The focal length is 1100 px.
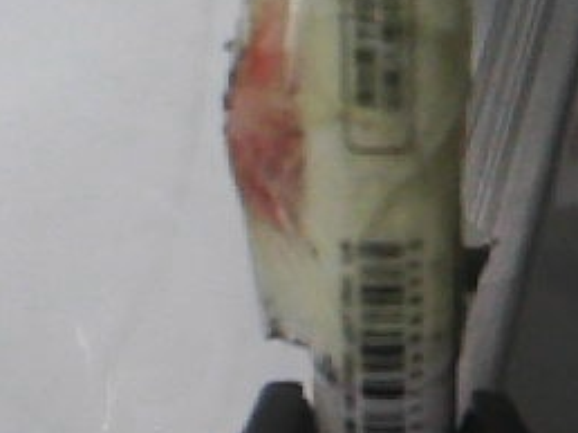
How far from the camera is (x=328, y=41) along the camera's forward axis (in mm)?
89

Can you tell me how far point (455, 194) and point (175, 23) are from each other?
0.376 ft

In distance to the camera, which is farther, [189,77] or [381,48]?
[189,77]

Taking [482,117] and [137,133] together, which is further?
[482,117]

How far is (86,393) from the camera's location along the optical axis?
0.172 meters

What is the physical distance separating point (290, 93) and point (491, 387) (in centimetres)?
10.2

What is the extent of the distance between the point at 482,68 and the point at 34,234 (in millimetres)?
93

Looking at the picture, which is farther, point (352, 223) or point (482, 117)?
point (482, 117)

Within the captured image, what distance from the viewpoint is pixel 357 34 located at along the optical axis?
88 millimetres

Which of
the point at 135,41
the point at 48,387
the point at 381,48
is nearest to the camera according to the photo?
the point at 381,48

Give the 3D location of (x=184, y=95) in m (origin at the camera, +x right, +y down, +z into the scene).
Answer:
(-0.018, -0.021, 0.195)

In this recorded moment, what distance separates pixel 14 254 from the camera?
6.98 inches

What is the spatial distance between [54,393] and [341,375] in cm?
8.1

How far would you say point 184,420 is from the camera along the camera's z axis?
6.88 inches

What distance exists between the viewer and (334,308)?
0.099 m

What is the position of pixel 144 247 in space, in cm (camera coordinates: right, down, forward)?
(-2.3, 0.5, 18.3)

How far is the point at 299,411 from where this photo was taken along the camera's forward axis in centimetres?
10.6

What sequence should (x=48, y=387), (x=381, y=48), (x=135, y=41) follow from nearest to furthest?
(x=381, y=48), (x=48, y=387), (x=135, y=41)

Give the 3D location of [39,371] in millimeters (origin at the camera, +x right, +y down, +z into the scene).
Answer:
(-37, 23, 172)

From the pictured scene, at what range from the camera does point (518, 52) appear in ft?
0.714

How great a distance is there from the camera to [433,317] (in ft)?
0.323

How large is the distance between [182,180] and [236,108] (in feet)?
0.281
